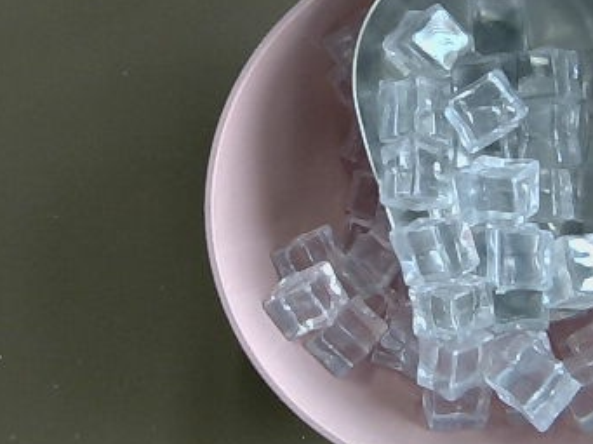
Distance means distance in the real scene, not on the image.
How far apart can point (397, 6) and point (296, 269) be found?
0.117 m

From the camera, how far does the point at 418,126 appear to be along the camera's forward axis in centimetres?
28.8

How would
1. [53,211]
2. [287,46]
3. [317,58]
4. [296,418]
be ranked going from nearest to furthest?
[287,46]
[317,58]
[296,418]
[53,211]

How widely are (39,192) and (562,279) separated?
262 millimetres

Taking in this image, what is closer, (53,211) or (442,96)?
(442,96)

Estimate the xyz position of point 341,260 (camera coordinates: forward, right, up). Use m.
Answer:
(0.336, 0.019, -0.016)

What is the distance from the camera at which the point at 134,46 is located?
0.409 metres

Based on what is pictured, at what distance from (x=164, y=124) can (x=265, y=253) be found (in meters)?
0.106

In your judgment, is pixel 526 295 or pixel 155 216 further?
pixel 155 216

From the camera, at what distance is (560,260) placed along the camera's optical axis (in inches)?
10.92

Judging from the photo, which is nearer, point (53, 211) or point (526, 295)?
point (526, 295)

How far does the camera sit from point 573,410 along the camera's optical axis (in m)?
0.289

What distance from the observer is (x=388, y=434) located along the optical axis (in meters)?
0.305

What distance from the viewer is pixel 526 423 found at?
1.008 ft

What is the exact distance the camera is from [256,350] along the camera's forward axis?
0.294 m

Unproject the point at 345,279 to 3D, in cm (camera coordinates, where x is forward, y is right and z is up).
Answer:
(33.2, 2.0, -2.4)

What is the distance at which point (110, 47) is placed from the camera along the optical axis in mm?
411

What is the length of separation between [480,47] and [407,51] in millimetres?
28

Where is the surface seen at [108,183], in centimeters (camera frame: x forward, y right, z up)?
(40.8, -9.2, 1.9)

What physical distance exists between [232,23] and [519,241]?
0.642ft

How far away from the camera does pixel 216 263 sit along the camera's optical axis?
295 millimetres

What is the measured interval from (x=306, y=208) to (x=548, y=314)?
118 millimetres

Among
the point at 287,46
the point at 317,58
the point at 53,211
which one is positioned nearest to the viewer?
the point at 287,46
